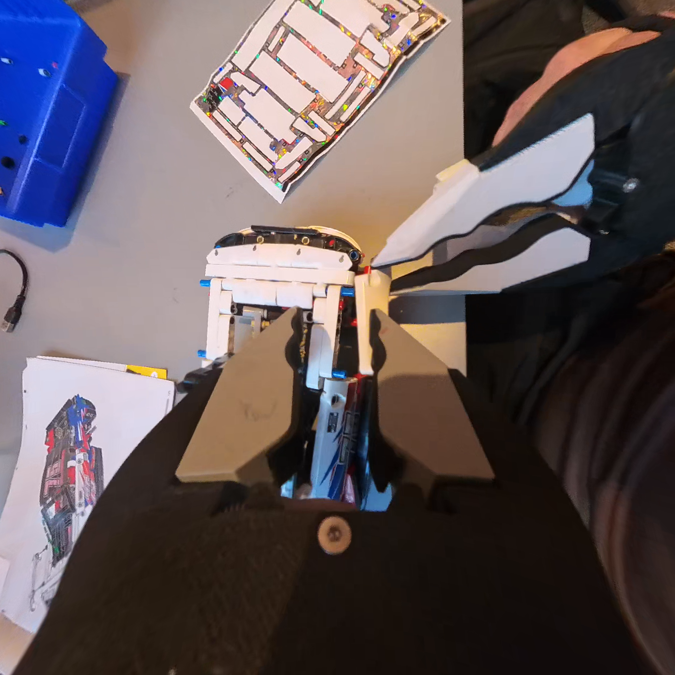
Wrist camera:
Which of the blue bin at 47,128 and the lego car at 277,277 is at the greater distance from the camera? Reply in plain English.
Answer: The blue bin lies farther out.
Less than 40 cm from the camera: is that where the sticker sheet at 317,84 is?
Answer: Yes
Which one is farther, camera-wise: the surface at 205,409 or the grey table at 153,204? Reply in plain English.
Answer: Farther: the grey table at 153,204
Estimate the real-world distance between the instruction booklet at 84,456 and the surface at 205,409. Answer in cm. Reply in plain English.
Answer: Approximately 32.4 cm.
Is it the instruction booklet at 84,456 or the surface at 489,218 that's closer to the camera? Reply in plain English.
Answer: The surface at 489,218 is nearer.
